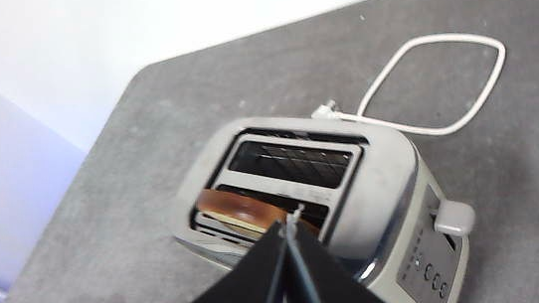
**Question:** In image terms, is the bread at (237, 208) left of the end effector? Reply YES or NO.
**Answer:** YES

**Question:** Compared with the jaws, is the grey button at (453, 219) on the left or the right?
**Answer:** right

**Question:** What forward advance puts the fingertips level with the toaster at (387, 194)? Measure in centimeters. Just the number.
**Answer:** 18.1

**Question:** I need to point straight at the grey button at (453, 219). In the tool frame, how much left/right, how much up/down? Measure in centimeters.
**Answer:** right 12.3; down 10.8

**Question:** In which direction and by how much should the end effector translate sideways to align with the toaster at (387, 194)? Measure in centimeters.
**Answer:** right 6.9

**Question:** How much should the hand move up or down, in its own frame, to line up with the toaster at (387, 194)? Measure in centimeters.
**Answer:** down 8.4

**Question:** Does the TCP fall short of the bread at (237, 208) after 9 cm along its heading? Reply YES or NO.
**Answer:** YES

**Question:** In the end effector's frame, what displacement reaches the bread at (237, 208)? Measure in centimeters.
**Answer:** left 4.7; down 11.1; forward 20.9

